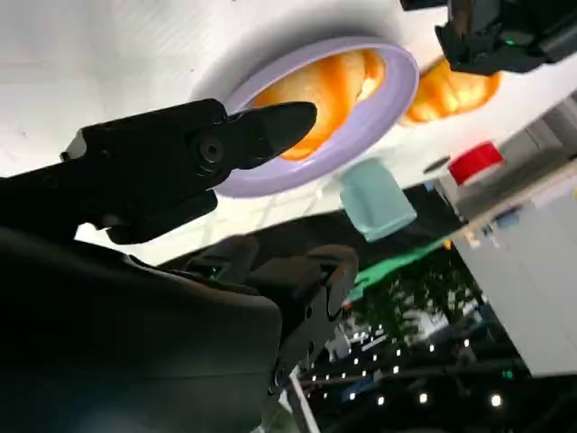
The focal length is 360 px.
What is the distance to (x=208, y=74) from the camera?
0.221 meters

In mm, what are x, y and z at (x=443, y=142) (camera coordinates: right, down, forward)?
(245, -123, 560)

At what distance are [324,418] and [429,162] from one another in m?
4.560

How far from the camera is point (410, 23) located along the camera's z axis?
0.257 metres

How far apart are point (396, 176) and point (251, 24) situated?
18.61 inches

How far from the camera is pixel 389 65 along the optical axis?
270 millimetres

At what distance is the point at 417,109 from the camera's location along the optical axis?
13.33 inches

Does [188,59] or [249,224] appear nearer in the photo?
[188,59]

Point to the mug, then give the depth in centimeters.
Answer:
[376,198], 46.3 centimeters

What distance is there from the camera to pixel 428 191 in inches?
43.42

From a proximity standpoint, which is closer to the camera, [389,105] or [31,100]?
[31,100]

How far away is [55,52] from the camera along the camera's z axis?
16.7 centimetres

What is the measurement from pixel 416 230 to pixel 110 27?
97.6 cm

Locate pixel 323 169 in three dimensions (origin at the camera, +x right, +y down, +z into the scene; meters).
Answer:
(0.038, -0.056, 0.389)

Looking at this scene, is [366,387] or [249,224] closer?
[249,224]

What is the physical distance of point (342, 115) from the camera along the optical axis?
24.1cm

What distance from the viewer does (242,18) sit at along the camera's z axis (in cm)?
19.4

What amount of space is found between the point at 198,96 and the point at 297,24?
7.8 cm
